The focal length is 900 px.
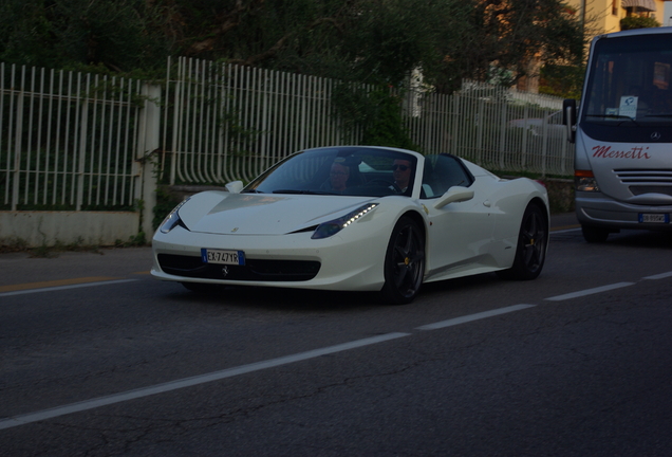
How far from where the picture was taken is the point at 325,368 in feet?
16.5

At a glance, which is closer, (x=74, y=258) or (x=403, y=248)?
(x=403, y=248)

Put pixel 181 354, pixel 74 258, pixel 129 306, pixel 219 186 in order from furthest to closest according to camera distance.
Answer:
pixel 219 186, pixel 74 258, pixel 129 306, pixel 181 354

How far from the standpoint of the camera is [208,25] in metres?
19.0

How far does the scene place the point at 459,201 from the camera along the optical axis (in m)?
7.73

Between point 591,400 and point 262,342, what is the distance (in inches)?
82.2

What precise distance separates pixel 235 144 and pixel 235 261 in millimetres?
7320

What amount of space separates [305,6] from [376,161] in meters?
12.0

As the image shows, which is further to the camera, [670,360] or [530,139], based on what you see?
[530,139]

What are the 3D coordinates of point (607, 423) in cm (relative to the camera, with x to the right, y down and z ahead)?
(126, 91, 418)

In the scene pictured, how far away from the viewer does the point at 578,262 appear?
10883mm

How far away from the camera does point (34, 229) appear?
10688mm

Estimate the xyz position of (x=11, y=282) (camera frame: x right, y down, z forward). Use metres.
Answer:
(-2.98, 0.50, 8.22)

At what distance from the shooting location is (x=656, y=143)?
12992 mm

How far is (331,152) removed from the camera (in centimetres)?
808

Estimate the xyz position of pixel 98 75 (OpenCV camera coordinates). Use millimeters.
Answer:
(-3069, -1975, 11586)

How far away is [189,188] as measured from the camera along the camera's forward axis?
40.4 ft

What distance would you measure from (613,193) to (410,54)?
585cm

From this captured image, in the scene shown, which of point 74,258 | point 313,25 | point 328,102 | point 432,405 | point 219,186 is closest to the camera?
point 432,405

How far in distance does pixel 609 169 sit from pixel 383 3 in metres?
6.69

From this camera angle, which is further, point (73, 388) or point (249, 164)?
point (249, 164)

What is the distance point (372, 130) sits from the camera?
1617cm

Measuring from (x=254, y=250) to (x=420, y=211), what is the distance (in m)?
1.51
